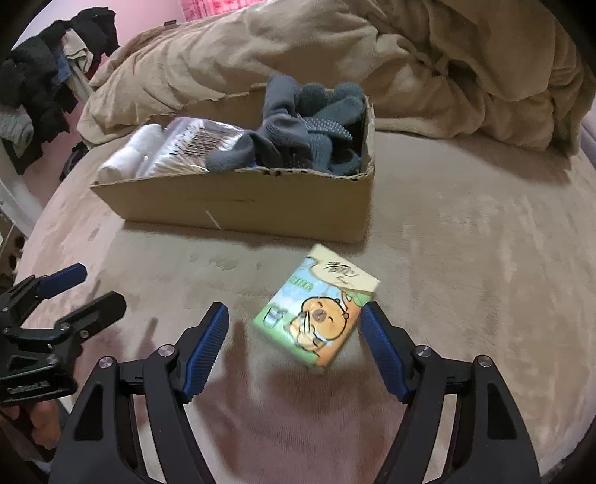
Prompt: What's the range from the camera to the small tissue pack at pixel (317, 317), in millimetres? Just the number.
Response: 114

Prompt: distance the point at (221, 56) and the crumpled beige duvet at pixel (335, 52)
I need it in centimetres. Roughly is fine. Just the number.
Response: 16

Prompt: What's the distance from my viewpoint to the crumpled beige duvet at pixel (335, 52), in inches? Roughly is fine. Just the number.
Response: 7

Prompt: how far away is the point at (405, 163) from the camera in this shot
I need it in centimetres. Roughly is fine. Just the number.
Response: 21

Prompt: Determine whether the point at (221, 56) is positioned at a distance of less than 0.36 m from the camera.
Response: yes

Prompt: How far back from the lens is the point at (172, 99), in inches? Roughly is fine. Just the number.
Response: 11

